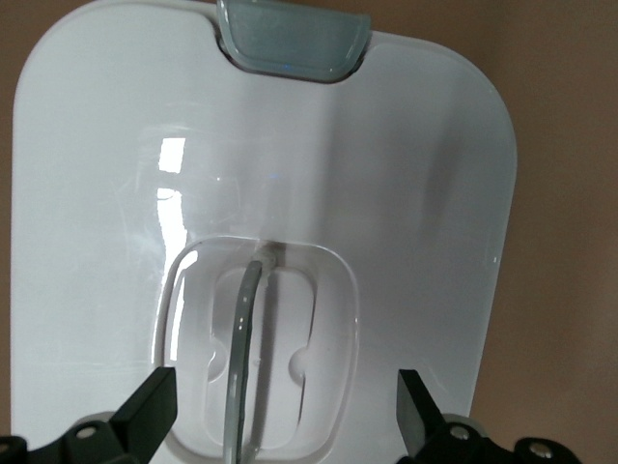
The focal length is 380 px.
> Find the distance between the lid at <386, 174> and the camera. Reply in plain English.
Its depth is about 8.0 inches.
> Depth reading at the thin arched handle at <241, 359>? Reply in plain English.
Its depth is about 7.7 inches.
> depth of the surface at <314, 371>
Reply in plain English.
The camera is 8.3 inches from the surface at <314, 371>.
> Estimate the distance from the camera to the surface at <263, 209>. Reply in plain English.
I'd estimate 7.7 inches.
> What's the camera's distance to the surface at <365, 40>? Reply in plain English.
7.5 inches from the camera.
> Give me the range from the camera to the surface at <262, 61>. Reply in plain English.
That's 7.4 inches.
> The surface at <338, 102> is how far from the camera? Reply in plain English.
Roughly 7.7 inches from the viewpoint.
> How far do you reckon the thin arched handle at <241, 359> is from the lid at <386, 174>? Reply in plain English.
approx 4.9 inches
